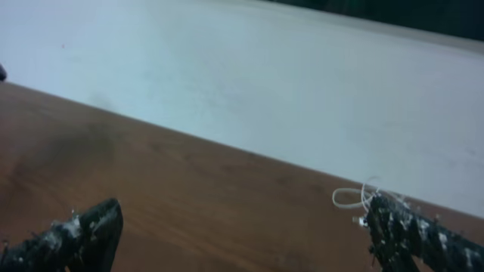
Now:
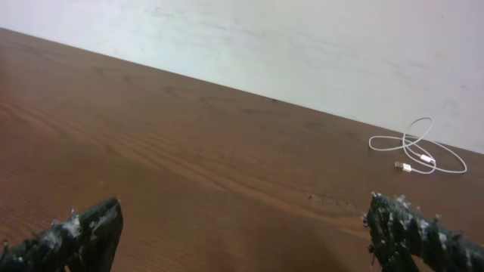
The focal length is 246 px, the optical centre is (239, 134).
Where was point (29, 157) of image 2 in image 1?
[30, 229]
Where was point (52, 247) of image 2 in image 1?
on the gripper
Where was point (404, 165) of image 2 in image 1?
[360, 219]
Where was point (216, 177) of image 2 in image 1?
[197, 241]
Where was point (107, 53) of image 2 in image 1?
[98, 105]
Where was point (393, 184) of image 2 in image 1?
[349, 241]
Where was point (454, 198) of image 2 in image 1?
hidden
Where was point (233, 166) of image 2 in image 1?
[212, 229]
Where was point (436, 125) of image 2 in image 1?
[390, 178]
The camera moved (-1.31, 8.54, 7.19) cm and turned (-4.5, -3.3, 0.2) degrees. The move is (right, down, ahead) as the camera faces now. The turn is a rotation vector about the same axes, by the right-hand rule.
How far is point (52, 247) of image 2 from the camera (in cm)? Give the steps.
In image 1: it moves with the camera, so can't triangulate
Estimated depth ≈ 6.4 cm
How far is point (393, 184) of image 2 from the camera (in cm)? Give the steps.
In image 1: (349, 241)
Lens distortion: small
Without the rotation = (349, 241) rotated by (4.5, 3.3, -0.2) degrees = (363, 221)
Shift in y = 221 - 184 = 37 px
Pixels from centre = 221 - 134 = 87 px
Depth = (focal length * move down - pixels from centre * move ahead) / shift = (246 * 8.54 - 87 * 7.19) / 37 = (2100.84 - 625.53) / 37 = 1475.31 / 37 = 39.9 cm
